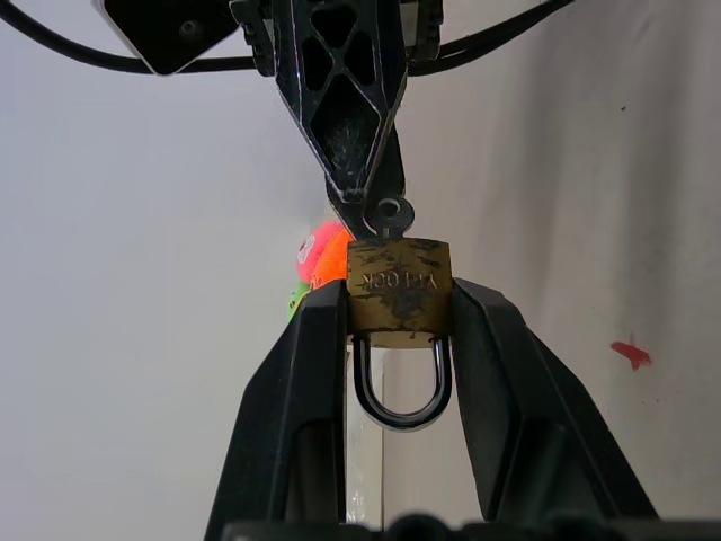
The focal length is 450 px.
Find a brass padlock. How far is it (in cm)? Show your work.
Position in the image: (399, 284)
Opposite edges: (349, 293), (451, 293)
Size in pixels = 451 − 349 = 102 px
Physical size ≈ 2.2 cm
Depth = focal length × physical size / size in pixels = 450 × 2.2 / 102 = 9.7 cm
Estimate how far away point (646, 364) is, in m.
0.139
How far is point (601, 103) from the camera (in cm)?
18.6
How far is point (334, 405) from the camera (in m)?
0.062
